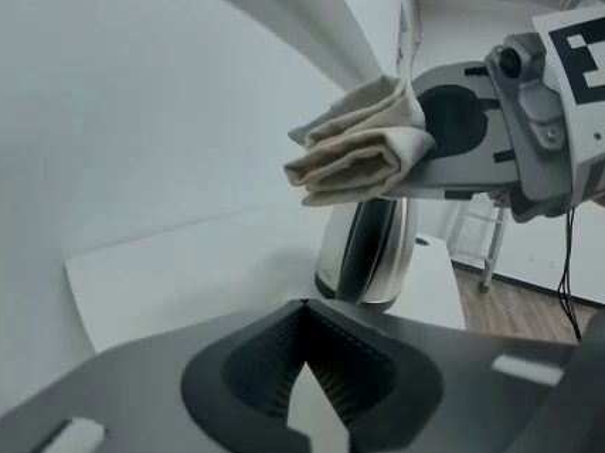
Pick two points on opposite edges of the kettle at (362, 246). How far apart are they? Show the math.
Physical size ≈ 13.4 cm
Endpoints: (323, 237), (410, 258)
Size in pixels = √((410 - 323)² + (258 - 237)²) = 89 px
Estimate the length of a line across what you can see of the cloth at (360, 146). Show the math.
Physical size ≈ 8.3 cm
Endpoints: (301, 186), (420, 107)
Size in pixels = √((420 - 301)² + (186 - 107)²) = 143 px
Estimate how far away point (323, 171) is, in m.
0.120
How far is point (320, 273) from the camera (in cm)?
33.3
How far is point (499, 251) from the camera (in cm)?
158.8
